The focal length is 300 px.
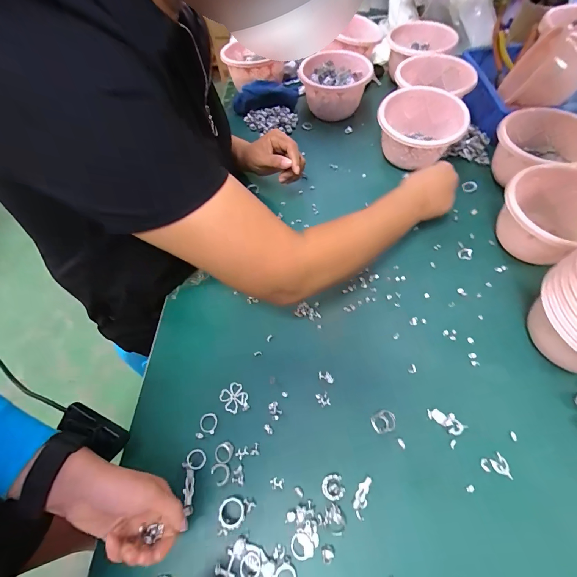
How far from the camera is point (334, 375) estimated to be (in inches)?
15.93

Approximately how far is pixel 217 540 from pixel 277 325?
0.834 ft

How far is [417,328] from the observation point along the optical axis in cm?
43.1

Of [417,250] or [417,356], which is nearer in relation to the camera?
[417,356]

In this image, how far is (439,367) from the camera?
1.324ft

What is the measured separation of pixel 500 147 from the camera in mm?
514

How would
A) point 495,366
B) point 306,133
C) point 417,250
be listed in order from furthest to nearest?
1. point 306,133
2. point 417,250
3. point 495,366

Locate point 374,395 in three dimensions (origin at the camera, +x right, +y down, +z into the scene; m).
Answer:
(0.110, 0.137, 0.388)

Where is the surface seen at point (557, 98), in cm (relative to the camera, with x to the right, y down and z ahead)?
(48.7, -34.4, 54.9)

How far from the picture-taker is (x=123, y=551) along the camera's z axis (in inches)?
10.39

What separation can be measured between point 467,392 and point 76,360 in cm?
147.1

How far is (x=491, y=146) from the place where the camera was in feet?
1.894

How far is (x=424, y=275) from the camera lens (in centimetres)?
47.4

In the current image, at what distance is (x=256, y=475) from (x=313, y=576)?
0.106 metres

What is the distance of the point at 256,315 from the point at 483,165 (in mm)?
511

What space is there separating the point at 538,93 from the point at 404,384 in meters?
0.579

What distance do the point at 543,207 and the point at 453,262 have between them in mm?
194

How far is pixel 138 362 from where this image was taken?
76.2 centimetres

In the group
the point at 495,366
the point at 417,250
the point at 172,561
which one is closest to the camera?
the point at 172,561

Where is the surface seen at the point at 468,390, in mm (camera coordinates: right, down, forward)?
(229, 130, 387)

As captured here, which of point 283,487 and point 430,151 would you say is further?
point 430,151

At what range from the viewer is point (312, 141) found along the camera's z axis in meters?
0.645
